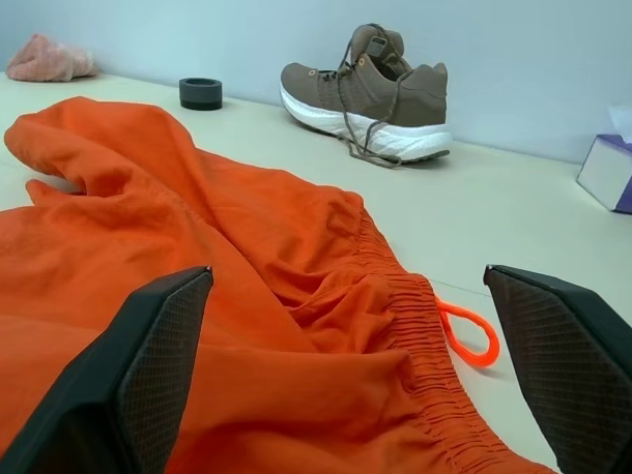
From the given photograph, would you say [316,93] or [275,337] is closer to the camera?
[275,337]

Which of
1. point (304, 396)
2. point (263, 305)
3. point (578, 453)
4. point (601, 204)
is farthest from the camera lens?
point (601, 204)

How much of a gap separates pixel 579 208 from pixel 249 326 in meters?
0.40

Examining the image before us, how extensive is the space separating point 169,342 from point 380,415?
11.4 cm

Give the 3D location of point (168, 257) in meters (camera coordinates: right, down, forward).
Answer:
(-0.079, 0.011, 0.214)

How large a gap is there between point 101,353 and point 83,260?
17.2 centimetres

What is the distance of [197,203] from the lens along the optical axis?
10.66 inches

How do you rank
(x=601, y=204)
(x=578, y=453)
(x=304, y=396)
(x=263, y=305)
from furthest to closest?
(x=601, y=204), (x=263, y=305), (x=304, y=396), (x=578, y=453)

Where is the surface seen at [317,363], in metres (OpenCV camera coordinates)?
(0.001, 0.047, 0.150)

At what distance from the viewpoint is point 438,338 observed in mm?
211

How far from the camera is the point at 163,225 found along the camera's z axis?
0.752ft

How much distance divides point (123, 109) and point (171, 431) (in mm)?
315

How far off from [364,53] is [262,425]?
17.66 inches

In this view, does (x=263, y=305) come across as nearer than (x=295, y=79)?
Yes

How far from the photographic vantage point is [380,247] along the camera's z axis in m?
0.28

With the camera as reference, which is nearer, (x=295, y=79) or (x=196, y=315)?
(x=196, y=315)

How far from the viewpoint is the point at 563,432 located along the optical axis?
2.87 inches

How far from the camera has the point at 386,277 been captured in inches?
9.27

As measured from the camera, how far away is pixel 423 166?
1.577 feet

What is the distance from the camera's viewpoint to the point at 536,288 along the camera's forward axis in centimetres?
8.3

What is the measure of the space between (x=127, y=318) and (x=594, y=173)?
1.764 ft

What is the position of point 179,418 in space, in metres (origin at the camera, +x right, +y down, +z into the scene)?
(-0.027, 0.036, 0.078)

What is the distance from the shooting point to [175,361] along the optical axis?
7.7cm
